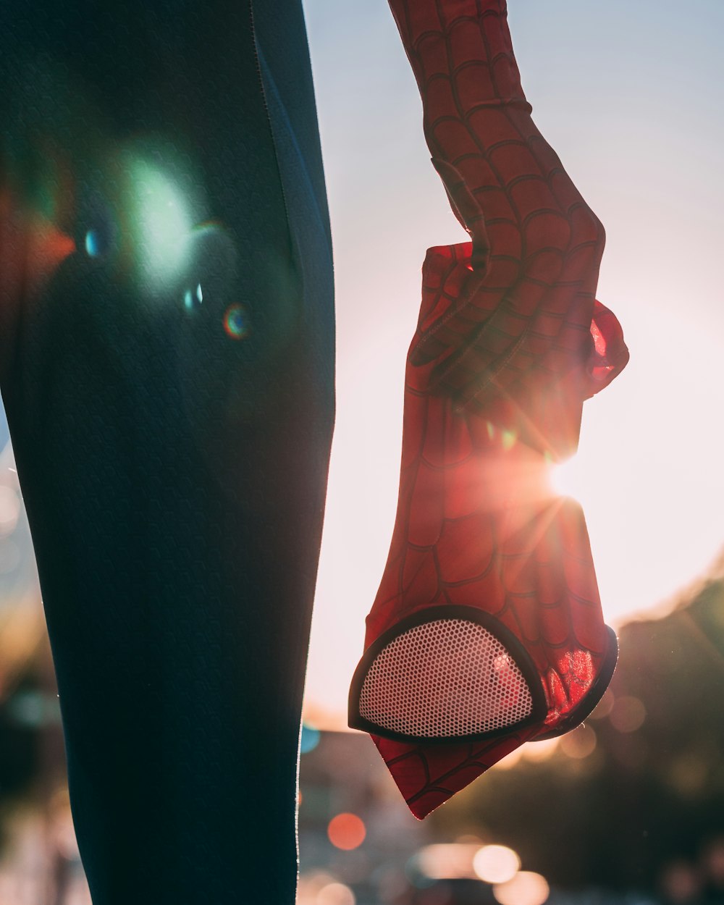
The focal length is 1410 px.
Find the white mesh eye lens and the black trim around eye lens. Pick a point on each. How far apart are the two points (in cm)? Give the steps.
White mesh eye lens: pixel (444, 683), depth: about 70.5 cm
Black trim around eye lens: pixel (437, 617), depth: about 72.4 cm
Offset across the image: about 3.1 cm
Depth offset = 72.4 - 70.5 = 1.9 cm
Distance = sqrt(offset across the image^2 + depth offset^2) = sqrt(3.1^2 + 1.9^2) = 3.6 cm
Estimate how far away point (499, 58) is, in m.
0.78
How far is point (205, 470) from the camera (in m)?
0.66
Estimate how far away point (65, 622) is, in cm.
65.6
